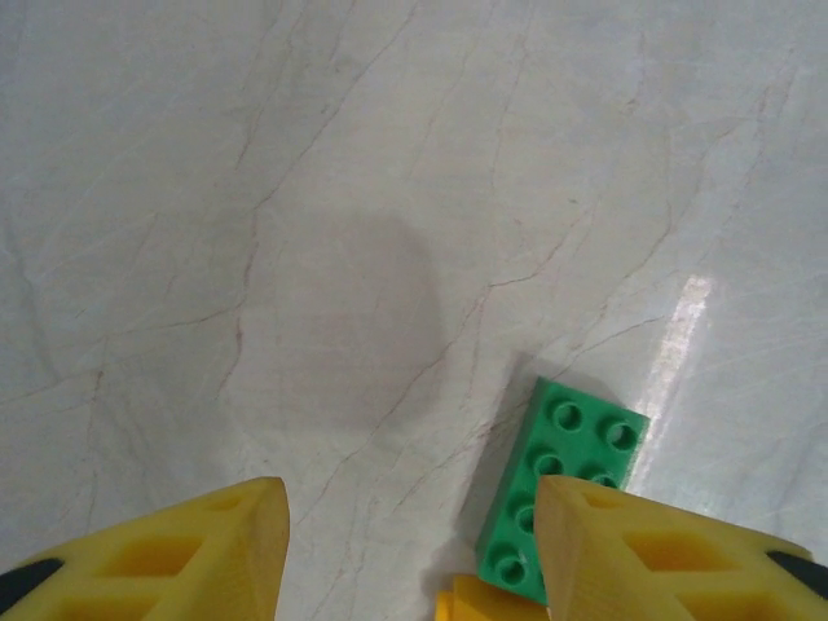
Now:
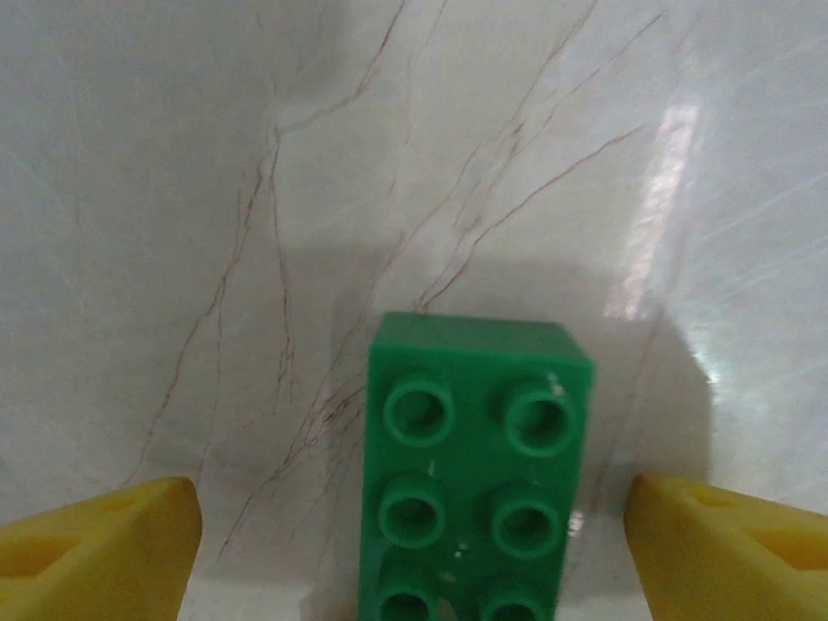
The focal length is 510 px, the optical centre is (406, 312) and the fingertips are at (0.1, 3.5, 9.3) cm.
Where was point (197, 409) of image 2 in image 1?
[409, 417]
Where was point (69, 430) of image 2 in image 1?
[332, 416]
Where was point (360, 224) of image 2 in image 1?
[520, 336]
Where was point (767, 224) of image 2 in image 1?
[721, 373]
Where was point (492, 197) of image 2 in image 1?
[588, 335]
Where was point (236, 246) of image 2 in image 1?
[455, 334]
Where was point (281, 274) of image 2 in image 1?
[475, 353]
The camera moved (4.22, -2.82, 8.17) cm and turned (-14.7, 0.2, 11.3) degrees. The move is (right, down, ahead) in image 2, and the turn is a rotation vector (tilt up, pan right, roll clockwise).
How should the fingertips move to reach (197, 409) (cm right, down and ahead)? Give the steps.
In image 1: (409, 417)
Lens distortion: small
Without the rotation = (409, 417) rotated by (14.7, -0.2, -11.3) degrees = (415, 283)
Shift in x = 415 - 197 = 218 px
Pixels from centre = 415 - 406 = 9 px
Depth = (focal length * move right - pixels from centre * move ahead) / shift = (510 * 4.22 - 9 * 8.17) / 218 = (2152.2 - 73.53) / 218 = 2078.67 / 218 = 9.5 cm
Right of the camera = (x - centre x) * depth / focal length = (197 - 406) * 9.5 / 510 = -3.9 cm
Down from the camera = (y - centre y) * depth / focal length = (409 - 312) * 9.5 / 510 = 1.8 cm
From the fingertips = (right, down, depth) - fingertips = (-3.9, 1.8, 9.5) - (0.1, 3.5, 9.3) = (-4.0, -1.7, 0.2) cm
Between the fingers? maybe
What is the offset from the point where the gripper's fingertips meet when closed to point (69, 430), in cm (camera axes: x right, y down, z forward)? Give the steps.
In image 1: (332, 416)
Lens distortion: small
Without the rotation = (332, 416) rotated by (14.7, -0.2, -11.3) degrees = (340, 297)
Shift in x = 340 - 69 = 271 px
Pixels from centre = 340 - 406 = -66 px
Depth = (focal length * move right - pixels from centre * move ahead) / shift = (510 * 4.22 - (-66) * 8.17) / 271 = (2152.2 - (-539.22)) / 271 = 2691.42 / 271 = 9.9 cm
Right of the camera = (x - centre x) * depth / focal length = (69 - 406) * 9.9 / 510 = -6.5 cm
Down from the camera = (y - centre y) * depth / focal length = (430 - 312) * 9.9 / 510 = 2.3 cm
From the fingertips = (right, down, depth) - fingertips = (-6.5, 2.3, 9.9) - (0.1, 3.5, 9.3) = (-6.6, -1.2, 0.6) cm
Between the fingers? no
